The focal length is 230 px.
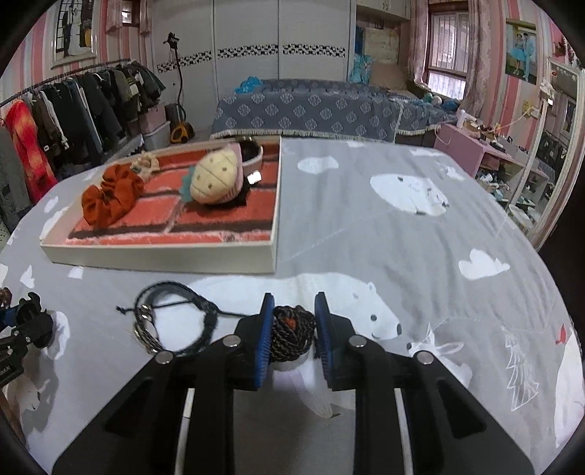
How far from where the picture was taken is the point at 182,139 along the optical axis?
2633 mm

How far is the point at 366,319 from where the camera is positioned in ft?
0.470

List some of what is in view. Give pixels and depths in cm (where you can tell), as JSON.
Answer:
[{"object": "clothes rack", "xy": [55, 121]}, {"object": "bed", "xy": [311, 109], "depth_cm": 129.2}, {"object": "black leather bracelet", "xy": [171, 322]}, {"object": "dark braided cord bracelet", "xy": [292, 330]}]

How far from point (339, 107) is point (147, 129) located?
228.6 centimetres

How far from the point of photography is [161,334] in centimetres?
13.6

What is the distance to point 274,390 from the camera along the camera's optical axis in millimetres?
112

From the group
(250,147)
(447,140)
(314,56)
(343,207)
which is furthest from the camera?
(314,56)

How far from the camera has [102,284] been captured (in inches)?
6.35

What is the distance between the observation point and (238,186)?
223 millimetres

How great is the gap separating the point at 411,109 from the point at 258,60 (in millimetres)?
2405

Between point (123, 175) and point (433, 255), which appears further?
point (123, 175)

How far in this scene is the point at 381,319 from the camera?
14.1 cm

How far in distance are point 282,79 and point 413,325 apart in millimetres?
3319

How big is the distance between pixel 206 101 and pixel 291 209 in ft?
11.537

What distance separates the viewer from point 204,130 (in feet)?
9.722

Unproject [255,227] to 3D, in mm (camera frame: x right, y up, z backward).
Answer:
(-36, 12, -218)

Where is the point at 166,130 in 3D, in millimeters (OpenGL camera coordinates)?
(-1747, 1513, -2475)

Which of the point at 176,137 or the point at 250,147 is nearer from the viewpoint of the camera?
the point at 250,147
